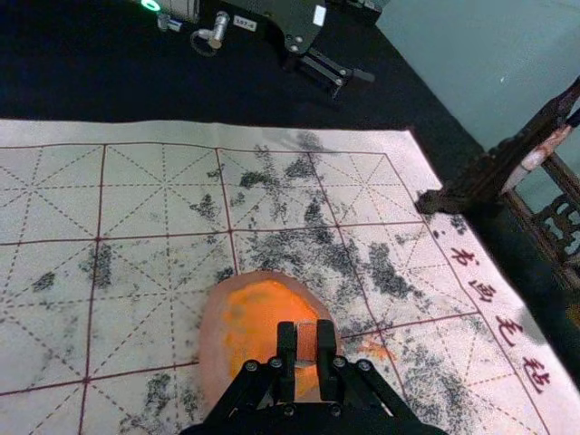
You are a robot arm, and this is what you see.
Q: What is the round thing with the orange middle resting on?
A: It is resting on the pale mat with the grid lines.
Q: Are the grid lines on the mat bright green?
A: No, they are dark red.
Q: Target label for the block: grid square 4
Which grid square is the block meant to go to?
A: The block is meant to go to grid square 4.
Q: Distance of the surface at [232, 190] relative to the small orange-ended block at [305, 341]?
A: 18.9 centimeters
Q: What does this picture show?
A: A robot gripper reaches over a round orange-centred item on a pale, ink-stained grid mat, with part of another machine at the top and a dark carved wooden object at the right.
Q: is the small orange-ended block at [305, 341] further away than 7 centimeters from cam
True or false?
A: true
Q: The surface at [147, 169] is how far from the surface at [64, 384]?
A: 17.6 centimeters
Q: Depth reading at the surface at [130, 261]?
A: 25.7 centimeters
